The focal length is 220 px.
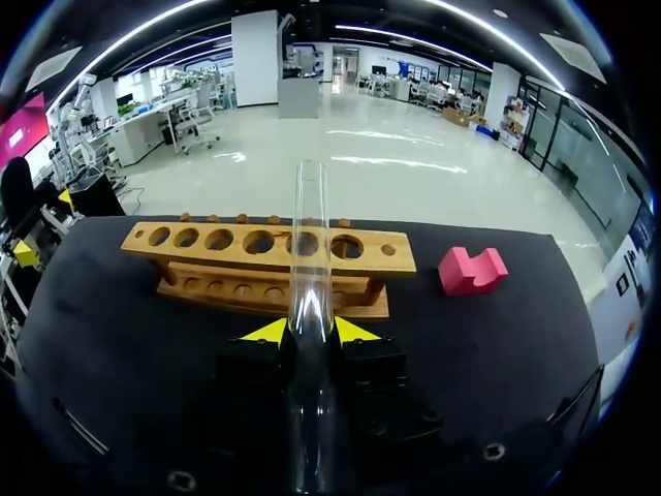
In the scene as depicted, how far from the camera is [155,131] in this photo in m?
2.601

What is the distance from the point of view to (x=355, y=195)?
181.2cm

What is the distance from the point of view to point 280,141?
257.6 cm

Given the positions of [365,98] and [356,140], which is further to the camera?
[365,98]

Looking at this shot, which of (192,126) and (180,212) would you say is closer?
(180,212)

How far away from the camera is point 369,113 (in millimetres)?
3782

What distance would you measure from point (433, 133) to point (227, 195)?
374.5cm

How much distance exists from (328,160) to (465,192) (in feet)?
5.265

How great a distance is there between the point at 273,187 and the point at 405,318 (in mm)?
1772

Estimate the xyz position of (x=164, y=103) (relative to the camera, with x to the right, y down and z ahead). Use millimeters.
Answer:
(-2475, -2226, 2363)

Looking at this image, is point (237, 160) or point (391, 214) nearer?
point (391, 214)

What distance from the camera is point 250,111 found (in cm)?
390.1

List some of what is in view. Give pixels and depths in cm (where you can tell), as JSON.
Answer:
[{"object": "pink notched block", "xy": [472, 269], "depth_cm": 18.8}, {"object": "wooden rack", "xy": [270, 259], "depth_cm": 13.4}, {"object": "clear glass test tube", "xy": [311, 280]}]

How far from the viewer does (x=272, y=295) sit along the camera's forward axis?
194 mm

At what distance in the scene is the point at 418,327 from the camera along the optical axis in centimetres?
18.4

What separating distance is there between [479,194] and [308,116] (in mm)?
2874

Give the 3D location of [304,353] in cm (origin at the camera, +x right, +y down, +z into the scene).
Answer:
(-0.6, 5.2, 9.1)

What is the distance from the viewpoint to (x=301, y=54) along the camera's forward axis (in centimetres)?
395.0
